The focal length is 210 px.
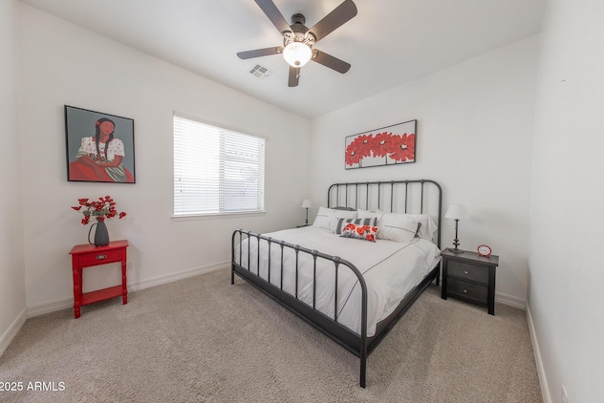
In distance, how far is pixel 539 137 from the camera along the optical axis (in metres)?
1.89

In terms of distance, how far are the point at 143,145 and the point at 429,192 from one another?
12.3 feet

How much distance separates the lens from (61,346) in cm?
162

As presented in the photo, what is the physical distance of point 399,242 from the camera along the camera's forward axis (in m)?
2.49

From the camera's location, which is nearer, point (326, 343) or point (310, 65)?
point (326, 343)

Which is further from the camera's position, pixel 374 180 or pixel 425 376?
pixel 374 180

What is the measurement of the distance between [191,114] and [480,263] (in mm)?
3914

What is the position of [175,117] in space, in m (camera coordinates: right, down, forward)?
(-1.71, -1.14, 2.81)

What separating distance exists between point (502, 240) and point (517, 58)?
198cm

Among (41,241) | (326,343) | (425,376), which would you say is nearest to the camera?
(425,376)

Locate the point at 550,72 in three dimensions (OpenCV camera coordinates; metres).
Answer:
(1.92, -1.00, 1.59)

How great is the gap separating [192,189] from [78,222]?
3.91ft

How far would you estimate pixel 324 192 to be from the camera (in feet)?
13.7

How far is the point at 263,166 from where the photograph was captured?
12.3ft

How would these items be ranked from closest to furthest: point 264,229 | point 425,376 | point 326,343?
point 425,376 < point 326,343 < point 264,229

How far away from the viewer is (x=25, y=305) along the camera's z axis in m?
1.93

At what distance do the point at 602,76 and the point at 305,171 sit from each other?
380cm

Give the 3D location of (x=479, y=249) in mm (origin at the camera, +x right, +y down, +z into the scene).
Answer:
(2004, 542, 2336)

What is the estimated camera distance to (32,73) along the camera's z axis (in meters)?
1.94

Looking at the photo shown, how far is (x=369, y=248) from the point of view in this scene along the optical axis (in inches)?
84.1

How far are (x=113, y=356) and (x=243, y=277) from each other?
1.23 m

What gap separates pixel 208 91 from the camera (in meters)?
3.02

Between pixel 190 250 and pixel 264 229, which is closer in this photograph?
pixel 190 250
